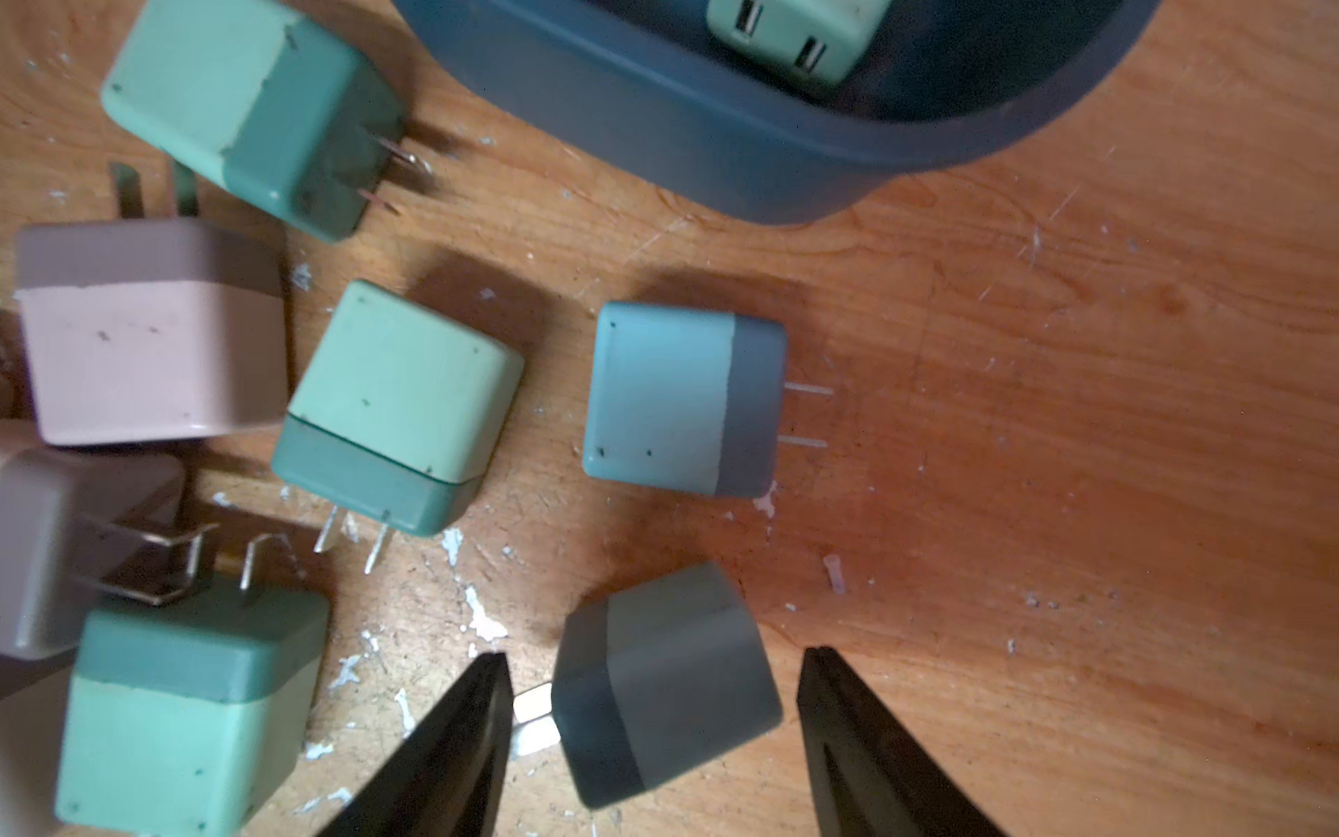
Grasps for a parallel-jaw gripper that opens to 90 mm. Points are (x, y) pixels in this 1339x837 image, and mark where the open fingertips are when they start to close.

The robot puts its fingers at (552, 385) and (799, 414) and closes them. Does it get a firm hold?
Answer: Yes

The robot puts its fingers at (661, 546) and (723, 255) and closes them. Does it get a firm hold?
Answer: No

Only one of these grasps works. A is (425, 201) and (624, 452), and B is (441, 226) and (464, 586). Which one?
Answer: B

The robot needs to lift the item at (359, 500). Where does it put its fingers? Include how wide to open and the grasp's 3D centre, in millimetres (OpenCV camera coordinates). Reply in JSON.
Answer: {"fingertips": [[328, 277], [521, 537]], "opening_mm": 82, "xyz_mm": [-61, 0, 125]}

